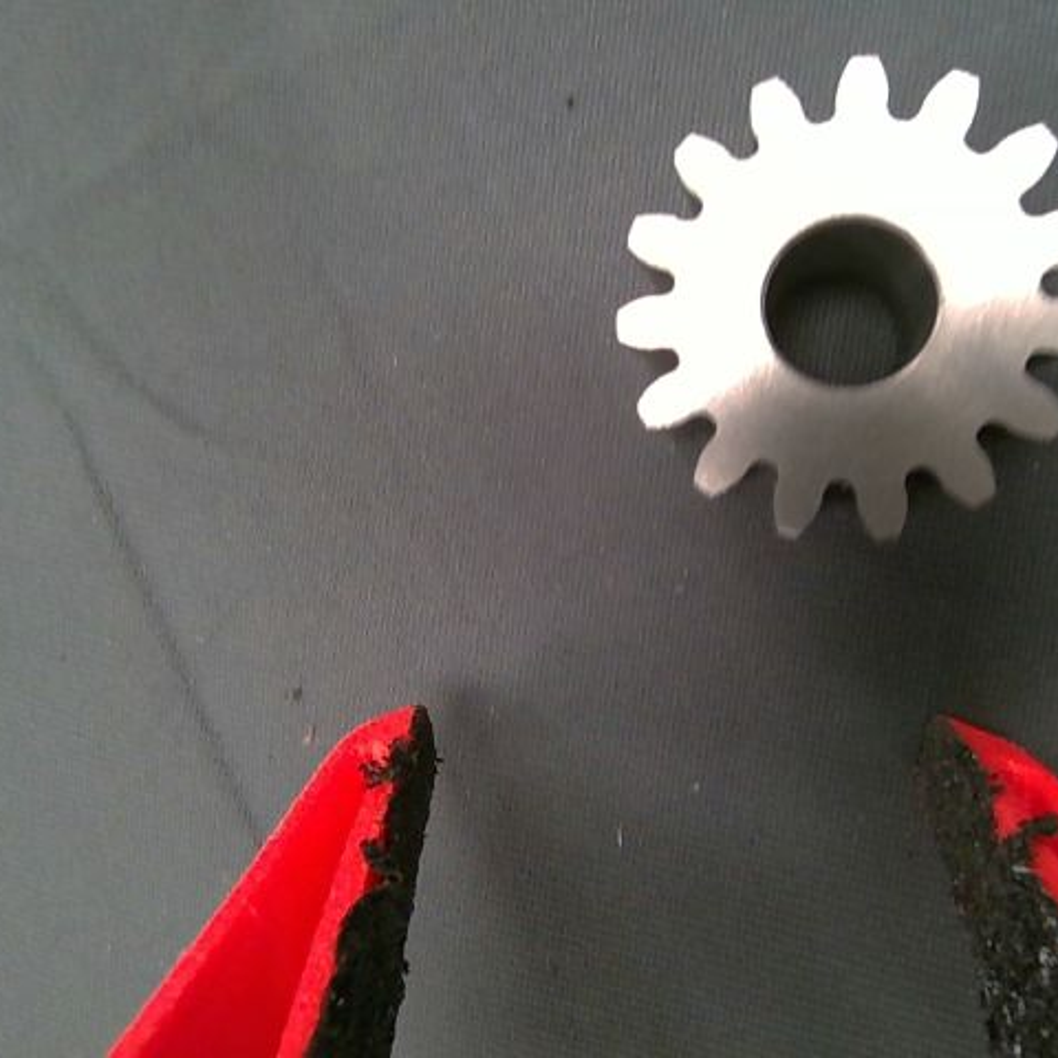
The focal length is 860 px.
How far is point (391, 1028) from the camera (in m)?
0.071
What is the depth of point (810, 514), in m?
0.095
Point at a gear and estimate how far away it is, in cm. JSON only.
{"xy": [871, 197], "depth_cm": 8.5}
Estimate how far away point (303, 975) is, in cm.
6.4
